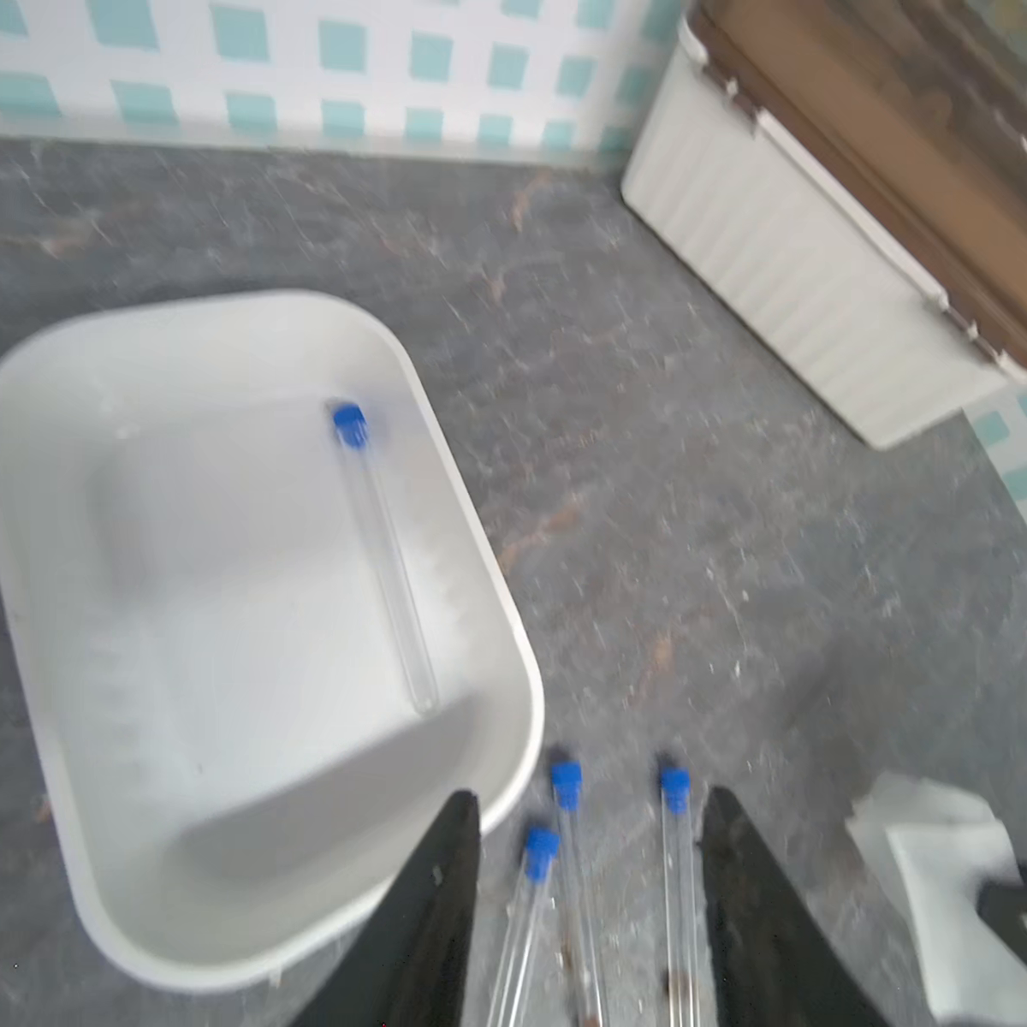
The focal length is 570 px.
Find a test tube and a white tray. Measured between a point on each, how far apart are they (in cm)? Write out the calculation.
Test tube: at (358, 447), depth: about 32.3 cm
White tray: at (249, 772), depth: about 25.2 cm
Gap across the image: about 14.2 cm
Depth gap = 32.3 - 25.2 = 7.1 cm
Straight-line distance = sqrt(gap across the image^2 + depth gap^2) = sqrt(14.2^2 + 7.1^2) = 15.9 cm
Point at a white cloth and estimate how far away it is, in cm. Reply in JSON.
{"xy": [934, 843], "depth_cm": 26.1}
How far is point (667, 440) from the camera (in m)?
0.417
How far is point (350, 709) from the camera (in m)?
0.277
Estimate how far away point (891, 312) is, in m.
0.405
